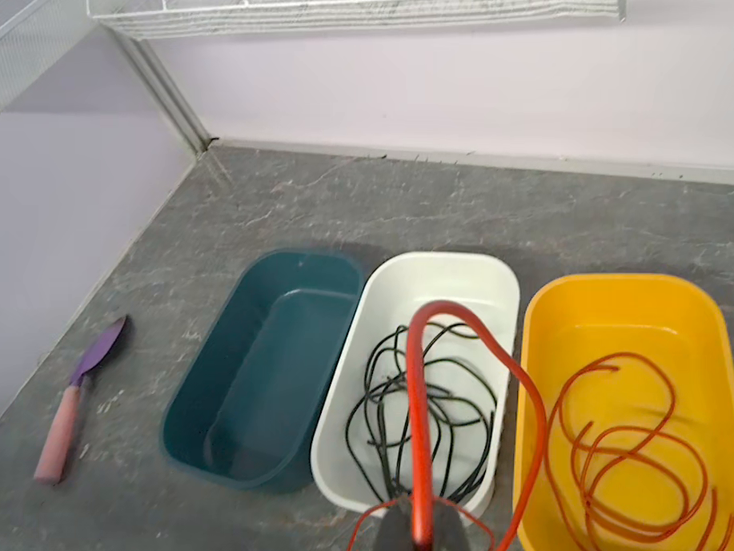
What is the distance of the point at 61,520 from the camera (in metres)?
0.63

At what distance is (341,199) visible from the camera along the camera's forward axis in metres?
0.77

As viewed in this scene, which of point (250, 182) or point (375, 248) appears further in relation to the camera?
point (250, 182)

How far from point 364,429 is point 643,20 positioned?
0.48m

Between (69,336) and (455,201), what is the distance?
1.846 ft

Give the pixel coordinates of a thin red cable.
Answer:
(411,417)

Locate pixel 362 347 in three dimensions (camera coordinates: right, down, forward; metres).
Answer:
(-0.001, 0.066, 0.561)

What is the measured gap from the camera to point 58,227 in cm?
82.9

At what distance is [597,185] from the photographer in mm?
625

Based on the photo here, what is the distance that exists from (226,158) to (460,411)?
606 mm

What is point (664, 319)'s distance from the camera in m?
0.49

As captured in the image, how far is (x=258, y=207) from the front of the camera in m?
0.82

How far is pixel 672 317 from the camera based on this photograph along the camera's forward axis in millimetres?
481

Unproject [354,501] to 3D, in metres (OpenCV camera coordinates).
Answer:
(-0.007, 0.170, 0.454)

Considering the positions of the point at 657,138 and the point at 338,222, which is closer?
the point at 657,138

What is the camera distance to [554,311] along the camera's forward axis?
1.680ft

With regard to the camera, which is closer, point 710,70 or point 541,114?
point 710,70

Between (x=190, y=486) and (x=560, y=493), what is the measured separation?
1.222 feet
